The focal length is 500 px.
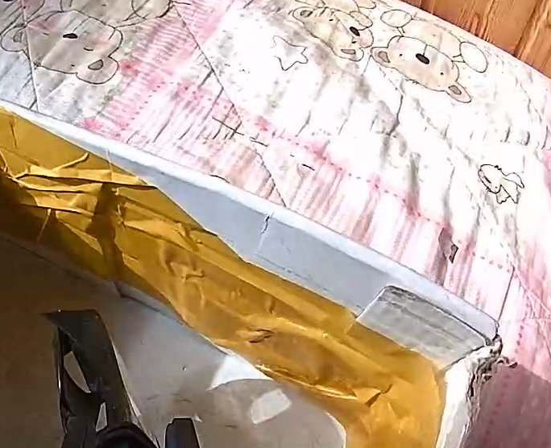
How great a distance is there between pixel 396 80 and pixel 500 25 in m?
0.142

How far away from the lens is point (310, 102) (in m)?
0.306

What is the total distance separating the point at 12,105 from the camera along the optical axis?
0.127 metres

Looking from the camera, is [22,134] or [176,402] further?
[176,402]

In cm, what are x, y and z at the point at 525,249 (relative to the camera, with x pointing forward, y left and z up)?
(27.5, -15.5, -0.9)

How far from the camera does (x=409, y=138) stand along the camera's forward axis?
303mm

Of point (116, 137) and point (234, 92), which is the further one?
point (234, 92)

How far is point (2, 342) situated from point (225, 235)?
14.1cm

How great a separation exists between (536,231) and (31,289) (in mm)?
293

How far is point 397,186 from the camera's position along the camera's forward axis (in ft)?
0.922

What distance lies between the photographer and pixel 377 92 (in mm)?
320

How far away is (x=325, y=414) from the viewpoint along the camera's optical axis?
20.4 centimetres

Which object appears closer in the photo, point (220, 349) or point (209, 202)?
point (209, 202)

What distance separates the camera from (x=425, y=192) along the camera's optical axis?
0.282 meters

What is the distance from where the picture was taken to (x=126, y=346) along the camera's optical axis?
209mm

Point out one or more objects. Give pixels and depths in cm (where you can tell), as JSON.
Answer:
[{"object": "box", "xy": [290, 234], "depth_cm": 12.1}, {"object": "glasses", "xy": [97, 371]}]

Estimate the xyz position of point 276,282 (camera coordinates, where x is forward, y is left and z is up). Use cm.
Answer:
(14.3, 0.0, -1.7)

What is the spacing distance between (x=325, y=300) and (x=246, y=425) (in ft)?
0.300
